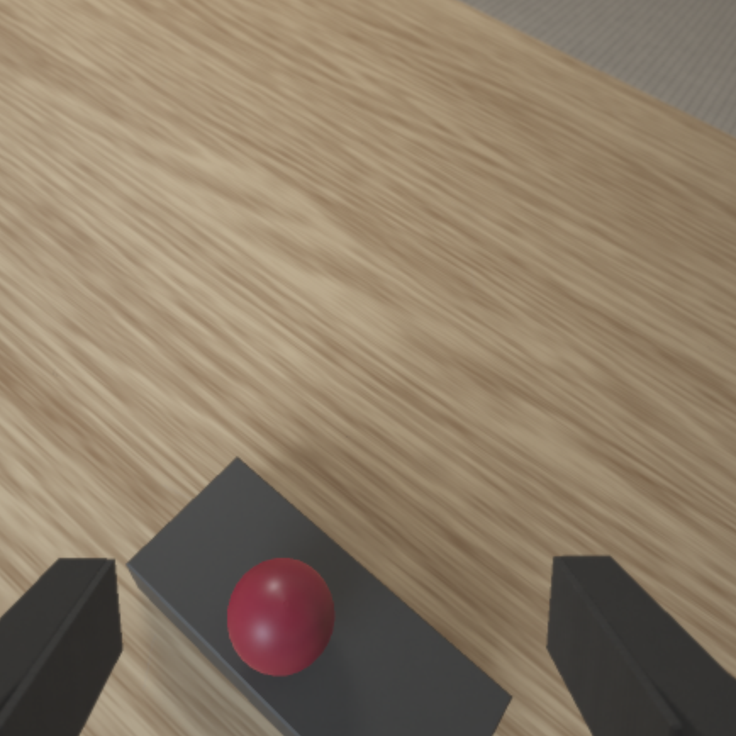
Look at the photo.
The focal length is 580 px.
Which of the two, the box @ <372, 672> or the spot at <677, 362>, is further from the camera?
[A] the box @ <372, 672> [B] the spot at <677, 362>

[B]

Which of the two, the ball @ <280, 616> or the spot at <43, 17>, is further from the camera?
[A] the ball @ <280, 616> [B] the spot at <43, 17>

[B]

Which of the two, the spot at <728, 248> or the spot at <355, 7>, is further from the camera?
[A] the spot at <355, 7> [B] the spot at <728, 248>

[A]

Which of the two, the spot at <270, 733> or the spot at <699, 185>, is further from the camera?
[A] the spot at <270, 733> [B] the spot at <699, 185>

[B]

